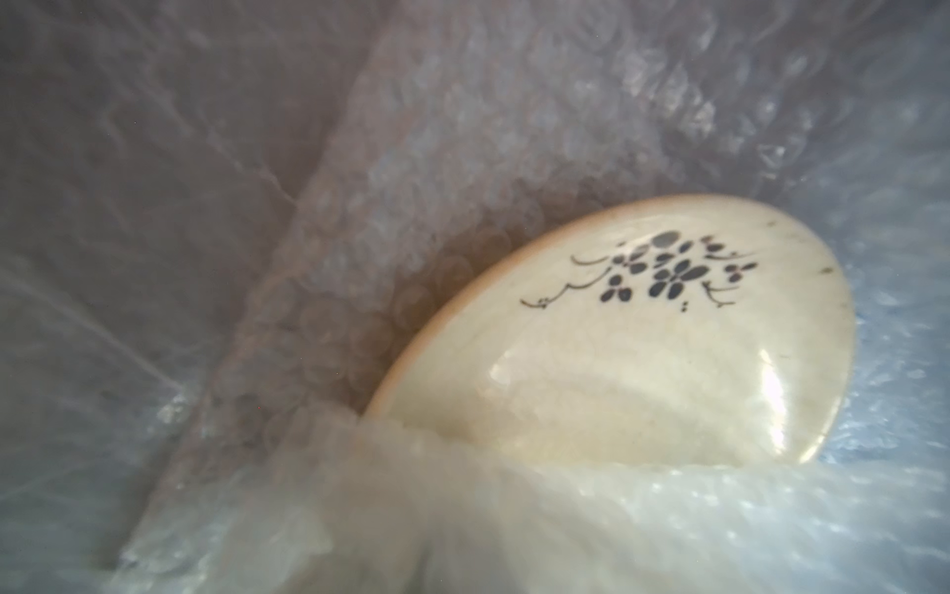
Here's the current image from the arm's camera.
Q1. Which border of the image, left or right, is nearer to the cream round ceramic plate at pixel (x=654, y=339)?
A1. right

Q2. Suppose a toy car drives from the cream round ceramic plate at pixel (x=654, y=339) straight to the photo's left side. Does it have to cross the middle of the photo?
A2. yes

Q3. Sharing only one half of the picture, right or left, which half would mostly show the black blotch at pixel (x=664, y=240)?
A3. right

